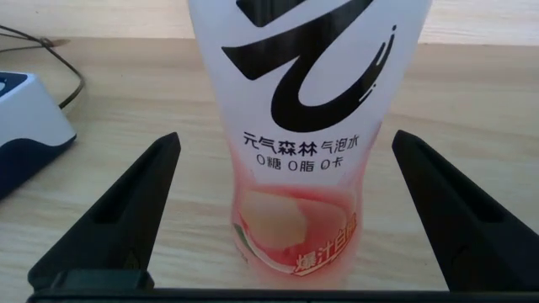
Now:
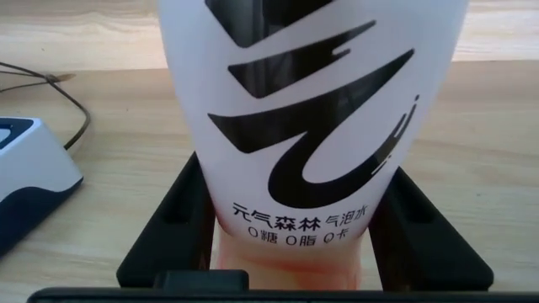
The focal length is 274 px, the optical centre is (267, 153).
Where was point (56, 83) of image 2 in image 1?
[52, 48]
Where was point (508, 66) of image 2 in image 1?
[499, 51]
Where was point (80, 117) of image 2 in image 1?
[74, 80]
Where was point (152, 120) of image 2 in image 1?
[146, 87]
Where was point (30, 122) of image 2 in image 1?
[24, 76]
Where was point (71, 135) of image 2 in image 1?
[65, 96]
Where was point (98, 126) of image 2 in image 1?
[92, 90]
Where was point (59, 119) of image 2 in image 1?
[54, 82]
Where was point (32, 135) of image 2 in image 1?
[26, 89]
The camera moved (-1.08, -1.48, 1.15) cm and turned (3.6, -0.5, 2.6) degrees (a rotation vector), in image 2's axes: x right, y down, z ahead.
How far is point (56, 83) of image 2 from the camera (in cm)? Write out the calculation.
In image 1: (52, 48)
Lens distortion: small
Without the rotation = (52, 48) rotated by (-3.6, 0.5, -2.6) degrees = (56, 77)
Parallax in y = 77 - 83 = -6 px, too small to triangulate
Estimated depth: about 48.2 cm
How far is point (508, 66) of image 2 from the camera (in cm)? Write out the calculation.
In image 1: (499, 51)
Lens distortion: too large to triangulate
Estimated depth: about 38.3 cm
